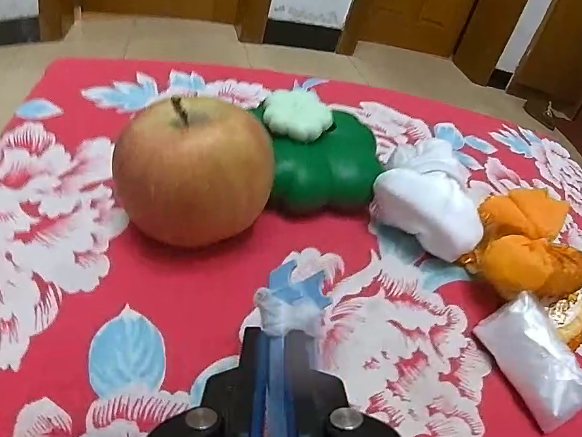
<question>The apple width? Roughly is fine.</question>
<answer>My estimate is 7 centimeters.</answer>
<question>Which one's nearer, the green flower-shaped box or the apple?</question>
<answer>The apple is closer.</answer>
